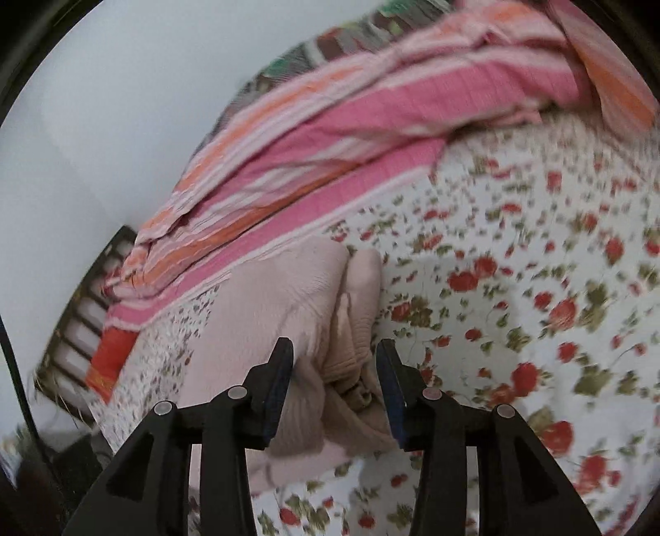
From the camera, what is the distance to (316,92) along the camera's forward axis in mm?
312

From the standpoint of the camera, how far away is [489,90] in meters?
0.220

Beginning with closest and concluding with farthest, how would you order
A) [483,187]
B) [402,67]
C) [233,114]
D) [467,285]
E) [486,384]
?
1. [486,384]
2. [467,285]
3. [483,187]
4. [402,67]
5. [233,114]

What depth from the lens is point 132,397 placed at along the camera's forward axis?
411 mm

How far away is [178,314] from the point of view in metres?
0.523

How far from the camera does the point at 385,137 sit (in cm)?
31.6

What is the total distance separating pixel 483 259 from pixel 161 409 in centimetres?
21.6

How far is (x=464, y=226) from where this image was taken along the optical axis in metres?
0.211

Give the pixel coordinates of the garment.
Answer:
(330,330)

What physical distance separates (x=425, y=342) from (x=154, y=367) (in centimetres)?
54.8

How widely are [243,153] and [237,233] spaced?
17.8 centimetres

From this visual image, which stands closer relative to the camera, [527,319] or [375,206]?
[527,319]

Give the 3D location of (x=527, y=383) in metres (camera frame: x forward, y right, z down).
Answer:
(0.100, 0.105, 0.056)

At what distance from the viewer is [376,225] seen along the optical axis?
0.295m

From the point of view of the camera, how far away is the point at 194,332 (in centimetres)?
40.4

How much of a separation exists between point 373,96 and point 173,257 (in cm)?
59.1

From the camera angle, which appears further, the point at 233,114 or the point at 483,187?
the point at 233,114

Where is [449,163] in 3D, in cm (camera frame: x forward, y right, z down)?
(29.1, 15.3, -15.7)
